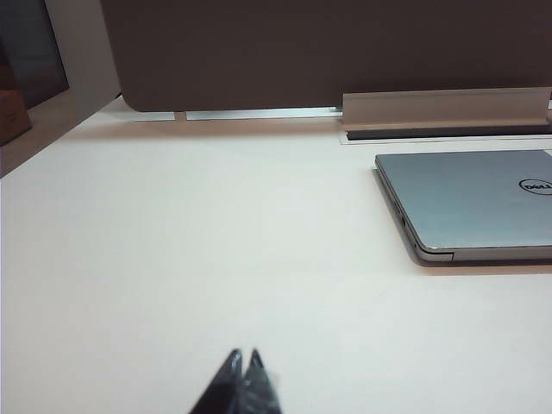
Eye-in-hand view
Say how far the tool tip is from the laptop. About 37.4 centimetres
